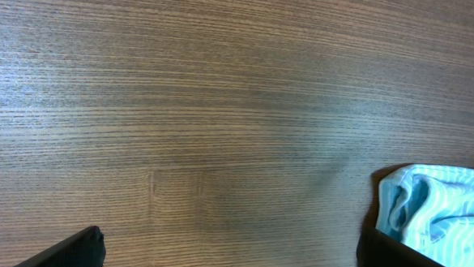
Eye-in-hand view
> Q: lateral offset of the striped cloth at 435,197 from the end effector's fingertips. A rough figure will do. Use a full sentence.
To line the gripper up with the striped cloth, it needs to move 0.19 metres right.
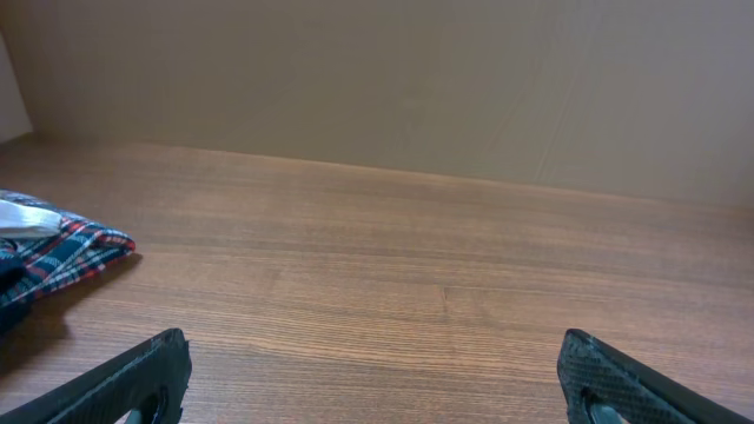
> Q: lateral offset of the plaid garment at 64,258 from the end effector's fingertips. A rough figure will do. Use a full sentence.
To line the gripper up with the plaid garment at 64,258, it needs to move 0.26 metres left.
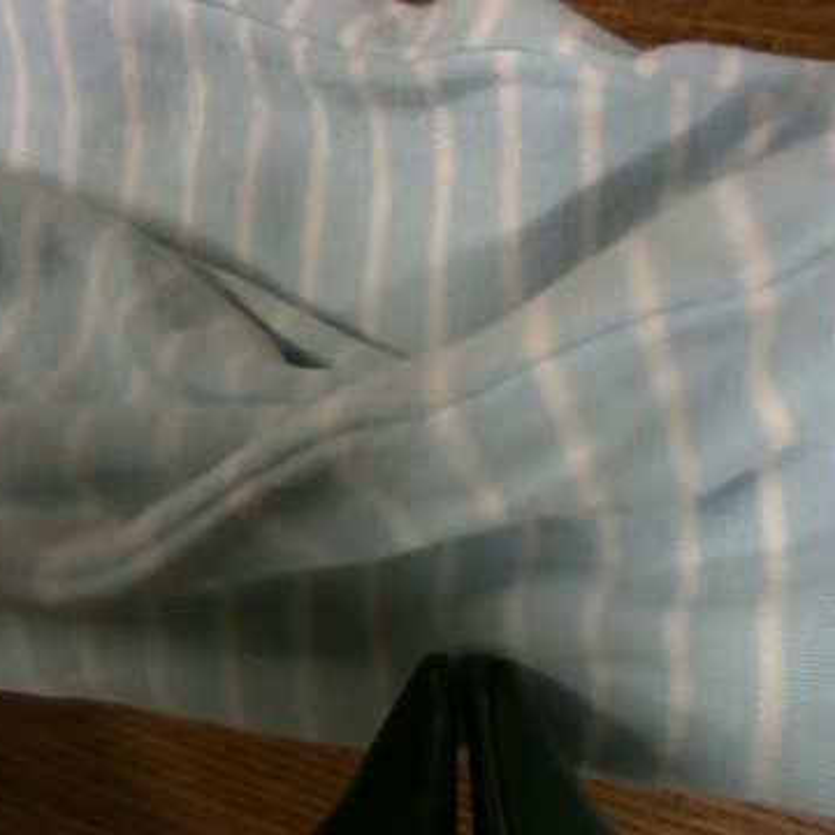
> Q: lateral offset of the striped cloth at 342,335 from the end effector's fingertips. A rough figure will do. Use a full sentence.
To line the gripper up with the striped cloth, it needs to move 0.02 metres left.
